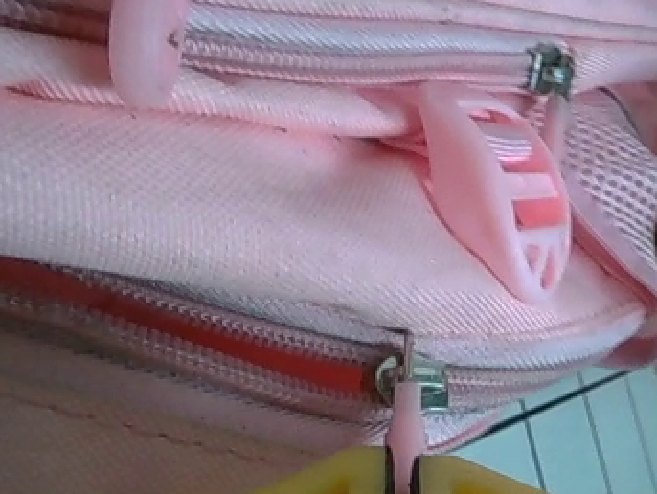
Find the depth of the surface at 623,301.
It's roughly 0.159 metres from the lens.
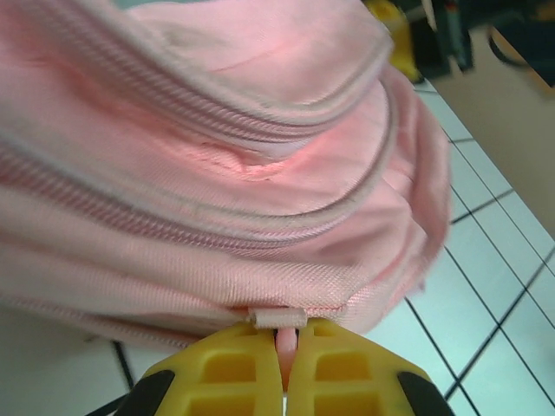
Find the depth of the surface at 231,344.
It's roughly 0.074 metres from the lens.
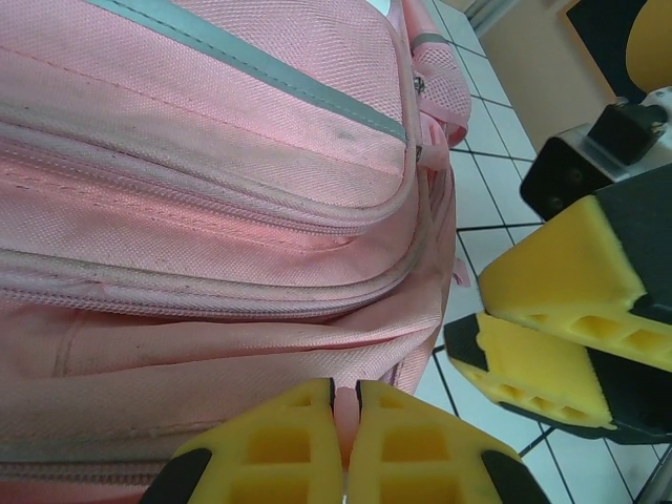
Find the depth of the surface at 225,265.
It's roughly 0.152 metres from the lens.
